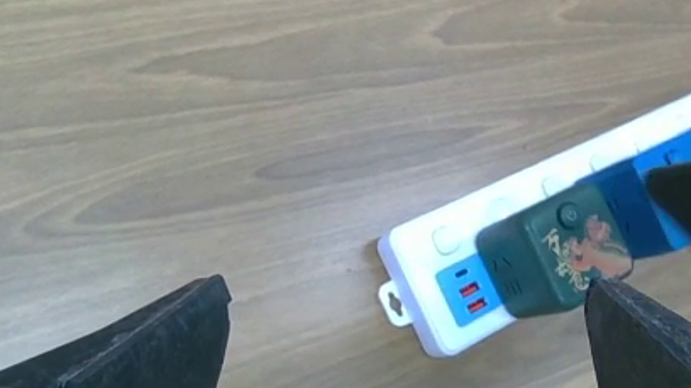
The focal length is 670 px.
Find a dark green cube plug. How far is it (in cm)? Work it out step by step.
Location: (542, 254)
Edges: (494, 285), (615, 225)
Size in the image = √((615 - 494)² + (285 - 225)²) = 135 px
Physical size ≈ 7.4 cm
Depth = focal length × physical size / size in the image = 670 × 7.4 / 135 = 36.7 cm
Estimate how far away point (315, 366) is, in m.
0.37
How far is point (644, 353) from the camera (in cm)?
11.3
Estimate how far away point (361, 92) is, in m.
0.42
